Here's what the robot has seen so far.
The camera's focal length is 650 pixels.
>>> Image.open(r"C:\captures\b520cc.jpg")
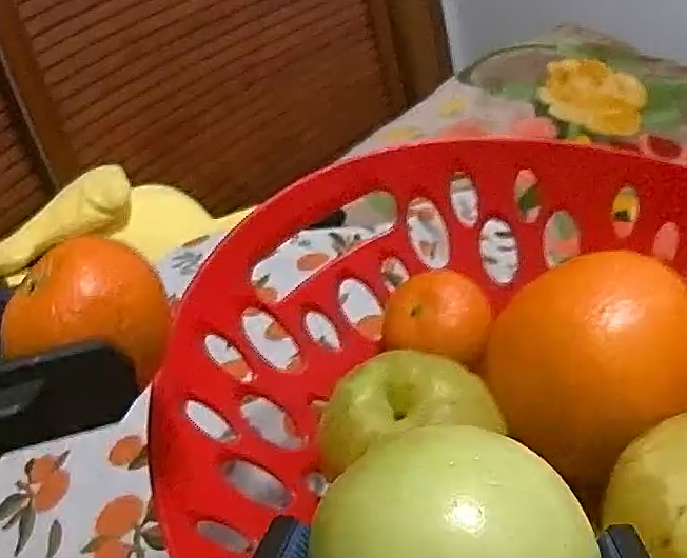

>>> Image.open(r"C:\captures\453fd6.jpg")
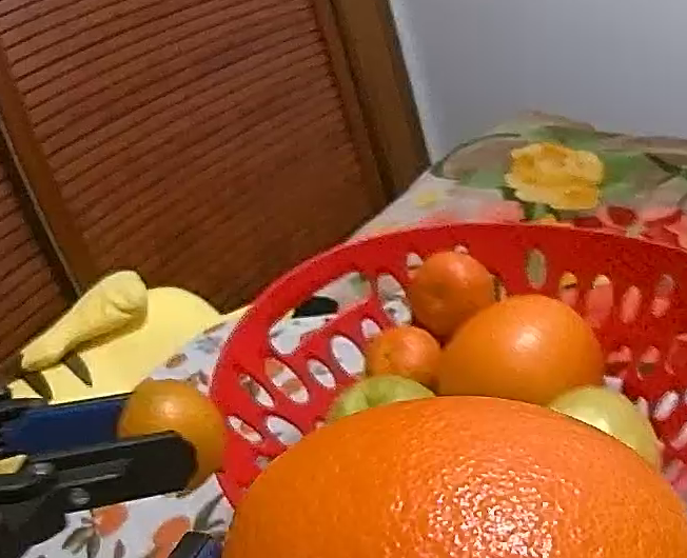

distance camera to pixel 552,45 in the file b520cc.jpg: 1188 mm
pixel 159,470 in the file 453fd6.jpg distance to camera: 182 mm
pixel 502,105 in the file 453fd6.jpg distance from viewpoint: 2246 mm
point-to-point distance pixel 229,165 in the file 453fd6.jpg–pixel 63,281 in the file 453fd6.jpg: 356 mm
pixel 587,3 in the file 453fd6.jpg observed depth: 1842 mm
